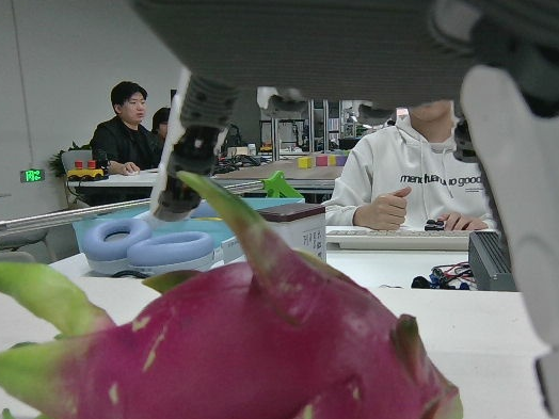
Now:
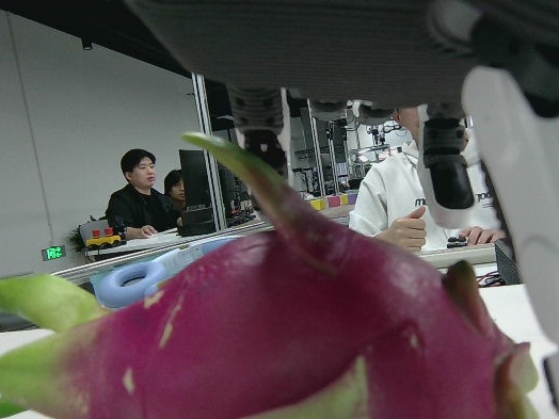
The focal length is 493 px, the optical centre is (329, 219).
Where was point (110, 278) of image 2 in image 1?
[94, 230]
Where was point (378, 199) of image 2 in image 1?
[364, 171]
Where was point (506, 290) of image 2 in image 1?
[469, 296]
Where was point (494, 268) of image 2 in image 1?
[465, 257]
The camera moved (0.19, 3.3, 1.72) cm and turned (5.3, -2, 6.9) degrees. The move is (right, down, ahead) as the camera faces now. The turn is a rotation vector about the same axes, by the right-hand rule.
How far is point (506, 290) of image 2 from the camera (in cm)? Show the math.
Same point in image 1: (469, 296)
Lens distortion: small
With the camera's turn undone = (469, 296) rotated by (-5.3, 2, -6.9) degrees = (502, 325)
Parallax in y = 325 - 290 = 35 px
Pixels from centre = 325 - 219 = 106 px
Depth = (focal length * move down - pixels from centre * move ahead) / parallax = (493 * 3.3 - 106 * 1.72) / 35 = (1626.9 - 182.32) / 35 = 1444.58 / 35 = 41.3 cm
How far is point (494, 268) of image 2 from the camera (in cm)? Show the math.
Same point in image 1: (465, 257)
Lens distortion: small
With the camera's turn undone = (465, 257) rotated by (-5.3, 2, -6.9) degrees = (492, 286)
Parallax in y = 286 - 268 = 18 px
Pixels from centre = 286 - 219 = 67 px
Depth = (focal length * move down - pixels from centre * move ahead) / parallax = (493 * 3.3 - 67 * 1.72) / 18 = (1626.9 - 115.24) / 18 = 1511.66 / 18 = 84.0 cm
